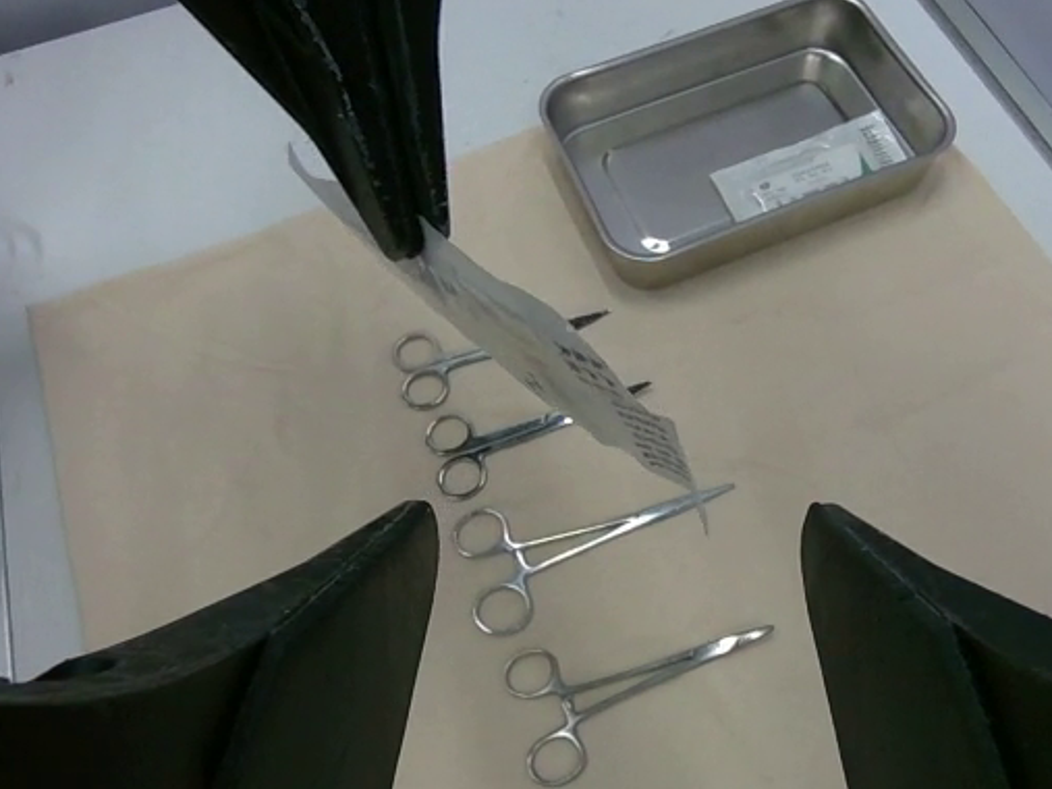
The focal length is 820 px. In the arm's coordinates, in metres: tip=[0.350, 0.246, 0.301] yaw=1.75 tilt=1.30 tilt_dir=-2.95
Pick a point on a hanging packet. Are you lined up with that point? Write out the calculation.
Hanging packet: pixel (563, 366)
Going straight down, the gripper lands at: (632, 684)
Error right in the image ~ -0.006 m
Error up in the image ~ 0.018 m
Image right, in the arm's axes = (cos(yaw), sin(yaw)) = (cos(1.75), sin(1.75)) = (-0.178, 0.984)
Image up, in the arm's axes = (-sin(yaw), cos(yaw)) = (-0.984, -0.178)
Move = error right * image right + error up * image up = -0.006 * (-0.178, 0.984) + 0.018 * (-0.984, -0.178) = (-0.017, -0.009) m
New position = tip + move = (0.350, 0.246) + (-0.017, -0.009) = (0.333, 0.237) m
Length of the move = sqrt((-0.017)**2 + (-0.009)**2) = 0.019 m
Lined up (within 0.02 m)? 0.019 < 0.02, so yes
